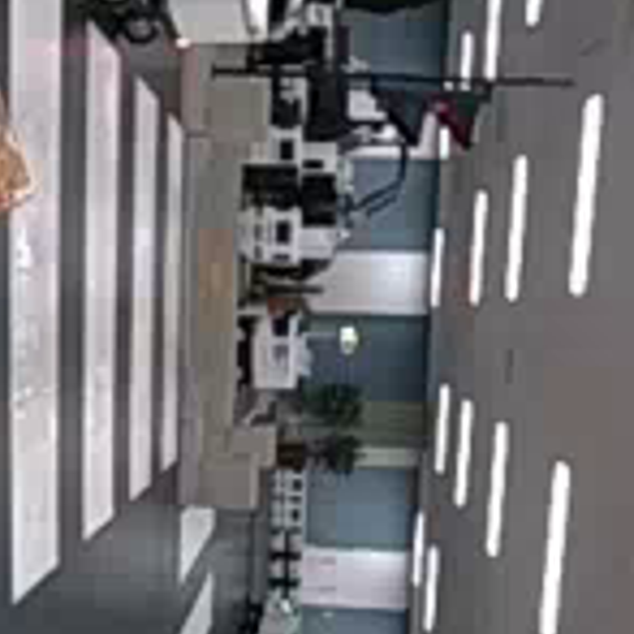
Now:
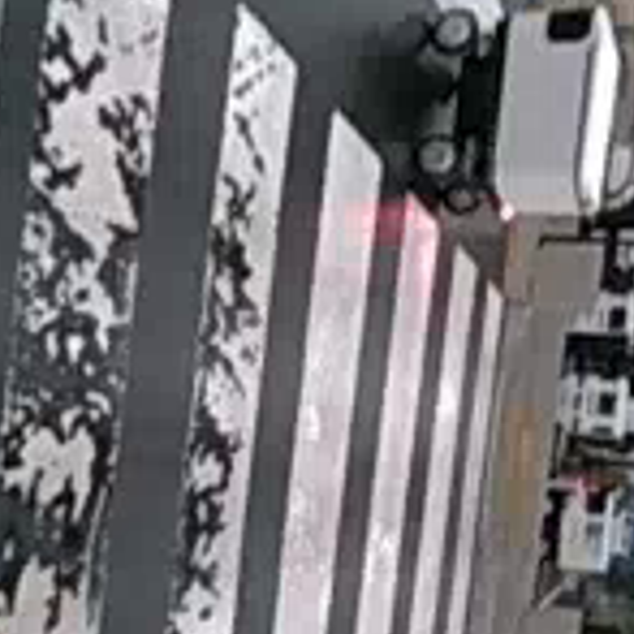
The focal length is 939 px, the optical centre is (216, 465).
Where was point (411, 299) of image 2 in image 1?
[101, 131]
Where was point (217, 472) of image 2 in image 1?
out of view
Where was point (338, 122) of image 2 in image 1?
out of view
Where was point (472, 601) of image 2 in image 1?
[182, 422]
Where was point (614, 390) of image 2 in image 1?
[289, 218]
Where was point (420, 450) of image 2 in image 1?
[123, 278]
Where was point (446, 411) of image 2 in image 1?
[142, 241]
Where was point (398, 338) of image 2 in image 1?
[94, 168]
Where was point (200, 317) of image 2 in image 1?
out of view
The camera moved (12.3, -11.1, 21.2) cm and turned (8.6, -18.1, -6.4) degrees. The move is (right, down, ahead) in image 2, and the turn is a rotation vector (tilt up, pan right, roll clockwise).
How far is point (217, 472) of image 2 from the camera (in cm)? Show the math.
In image 1: out of view, so can't triangulate
Depth by eye ≈ 253.5 cm
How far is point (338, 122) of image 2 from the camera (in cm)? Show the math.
In image 1: out of view, so can't triangulate
Depth by eye ≈ 304.0 cm
